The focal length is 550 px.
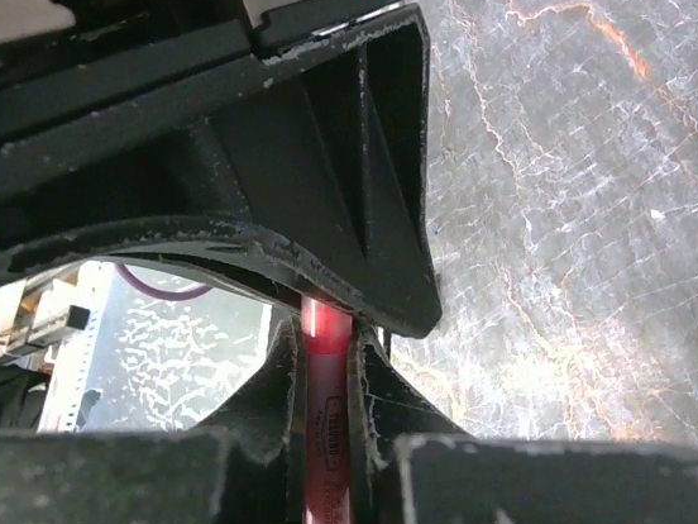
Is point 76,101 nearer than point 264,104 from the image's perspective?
Yes

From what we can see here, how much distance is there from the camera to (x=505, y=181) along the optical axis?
331 mm

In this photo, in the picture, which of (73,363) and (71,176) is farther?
(73,363)

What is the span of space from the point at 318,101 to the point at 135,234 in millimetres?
49

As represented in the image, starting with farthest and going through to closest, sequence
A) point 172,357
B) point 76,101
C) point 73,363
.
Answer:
point 73,363 → point 172,357 → point 76,101

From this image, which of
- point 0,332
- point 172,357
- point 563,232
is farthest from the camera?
point 0,332

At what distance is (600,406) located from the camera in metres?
0.251

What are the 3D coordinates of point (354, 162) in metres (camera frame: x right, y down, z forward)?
(0.001, -0.019, 0.106)

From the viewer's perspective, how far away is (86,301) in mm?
729

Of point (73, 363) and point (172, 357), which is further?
point (73, 363)

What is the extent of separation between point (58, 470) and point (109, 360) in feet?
2.151

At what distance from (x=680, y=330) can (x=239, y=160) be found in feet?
0.753

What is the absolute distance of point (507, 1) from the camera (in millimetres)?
381

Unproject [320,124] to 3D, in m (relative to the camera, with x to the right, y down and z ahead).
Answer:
(-0.005, -0.026, 0.103)

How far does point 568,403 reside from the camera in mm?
261

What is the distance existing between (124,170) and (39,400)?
85.8cm

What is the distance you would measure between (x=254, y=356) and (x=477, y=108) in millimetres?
250

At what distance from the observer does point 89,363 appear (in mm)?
659

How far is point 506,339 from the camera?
29.5 cm

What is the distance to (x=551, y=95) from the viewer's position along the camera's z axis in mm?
328

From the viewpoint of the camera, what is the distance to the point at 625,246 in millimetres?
268

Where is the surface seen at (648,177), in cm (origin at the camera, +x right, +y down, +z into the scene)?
(14.8, -4.2, 27.2)

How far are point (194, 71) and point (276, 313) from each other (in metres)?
0.374
